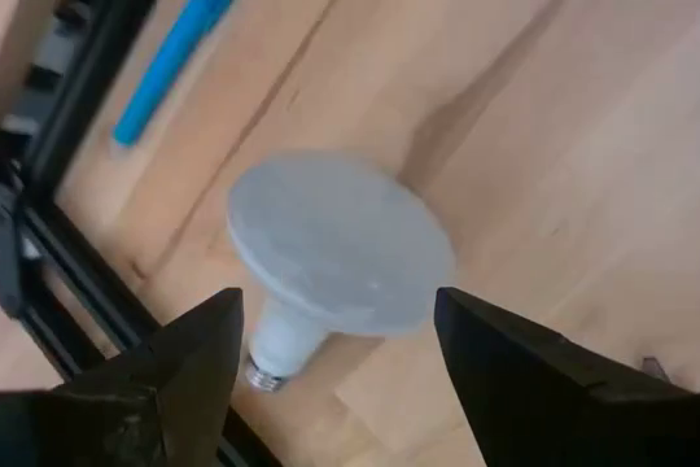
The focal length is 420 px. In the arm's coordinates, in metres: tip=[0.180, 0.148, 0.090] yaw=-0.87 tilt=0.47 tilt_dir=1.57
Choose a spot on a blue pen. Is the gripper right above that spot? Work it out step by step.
Blue pen: pixel (160, 71)
Where the gripper would land: (402, 266)
Offset right in the image ≈ -0.136 m
Offset up in the image ≈ 0.108 m
Image right, in the arm's axes = (cos(yaw), sin(yaw)) = (cos(-0.87), sin(-0.87)) = (0.645, -0.764)
Image up, in the arm's axes = (-sin(yaw), cos(yaw)) = (0.764, 0.645)
Move = offset right * image right + offset up * image up = -0.136 * (0.645, -0.764) + 0.108 * (0.764, 0.645) = (-0.005, 0.174) m
Target = tip + move = (0.180, 0.148) + (-0.005, 0.174) = (0.175, 0.322) m
Length of the move = sqrt((-0.005)^2 + 0.174^2) = 0.174 m
Lined up (within 0.02 m)? 0.174 >= 0.02, so no
